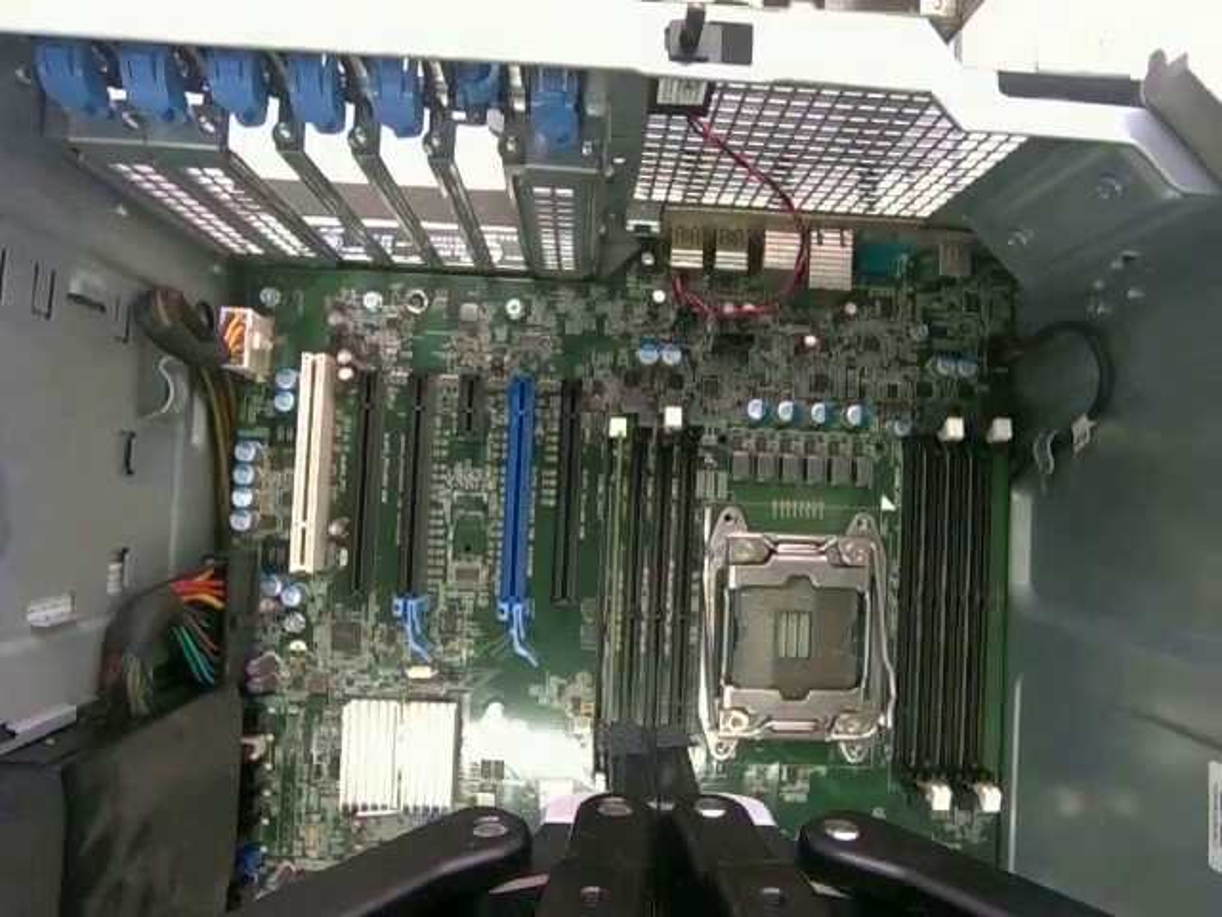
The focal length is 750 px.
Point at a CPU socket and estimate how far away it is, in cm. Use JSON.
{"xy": [795, 660], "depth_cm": 31.0}
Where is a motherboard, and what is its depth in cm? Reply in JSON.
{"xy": [545, 514], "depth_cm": 31.1}
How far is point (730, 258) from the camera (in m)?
0.30
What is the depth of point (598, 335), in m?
0.31
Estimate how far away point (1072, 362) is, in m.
0.28
